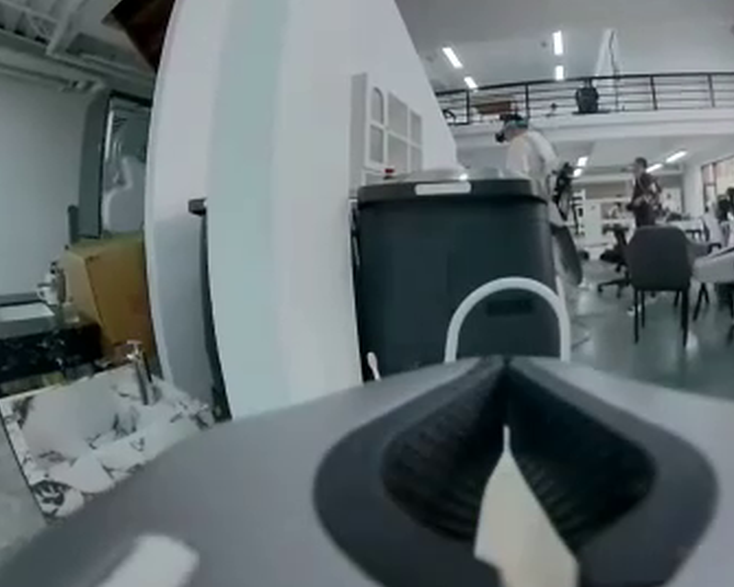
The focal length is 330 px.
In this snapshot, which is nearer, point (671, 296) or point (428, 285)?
point (428, 285)

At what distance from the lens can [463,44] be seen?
5.42 m

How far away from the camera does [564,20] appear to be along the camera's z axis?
3985 millimetres

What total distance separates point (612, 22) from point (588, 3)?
25.11 inches

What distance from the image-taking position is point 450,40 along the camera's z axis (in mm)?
5332

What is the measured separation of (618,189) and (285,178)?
6.74 meters

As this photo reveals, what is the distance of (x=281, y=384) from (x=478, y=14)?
7220 mm

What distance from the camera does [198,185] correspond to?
4.942ft

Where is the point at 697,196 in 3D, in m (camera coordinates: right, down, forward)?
(6.376, -1.548, 4.139)

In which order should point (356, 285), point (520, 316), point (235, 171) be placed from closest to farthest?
point (235, 171) → point (520, 316) → point (356, 285)

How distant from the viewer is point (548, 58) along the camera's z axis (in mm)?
4884

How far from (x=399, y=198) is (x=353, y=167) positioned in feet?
4.74

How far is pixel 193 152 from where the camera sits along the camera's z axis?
1.46 metres

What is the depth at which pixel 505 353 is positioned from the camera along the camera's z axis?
0.83m

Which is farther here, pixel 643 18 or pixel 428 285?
pixel 643 18

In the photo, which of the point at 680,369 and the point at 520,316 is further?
the point at 680,369

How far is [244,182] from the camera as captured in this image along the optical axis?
0.66m

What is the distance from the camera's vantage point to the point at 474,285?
31.79 inches

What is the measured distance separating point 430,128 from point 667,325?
9.683 ft

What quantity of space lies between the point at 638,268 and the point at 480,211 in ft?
5.24

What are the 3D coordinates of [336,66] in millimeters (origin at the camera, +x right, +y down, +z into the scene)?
(-108, -515, 688)

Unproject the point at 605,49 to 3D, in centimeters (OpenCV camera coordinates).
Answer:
(449.6, -479.3, 414.1)

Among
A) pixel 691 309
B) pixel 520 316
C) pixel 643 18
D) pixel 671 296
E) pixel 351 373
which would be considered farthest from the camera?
pixel 643 18
